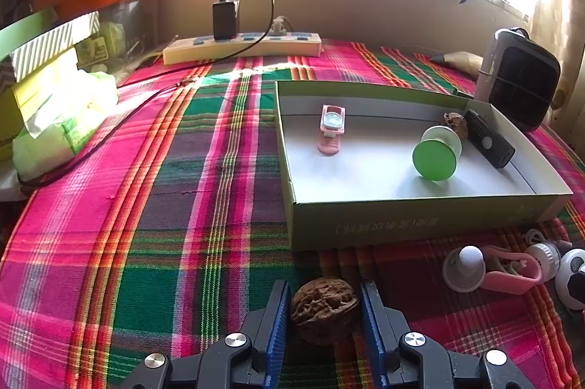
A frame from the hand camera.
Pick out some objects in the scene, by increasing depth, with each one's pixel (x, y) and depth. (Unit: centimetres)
1. green cardboard box: [371, 191]; 17.9 cm
2. black and white device: [492, 145]; 22.0 cm
3. white power strip: [295, 43]; 34.7 cm

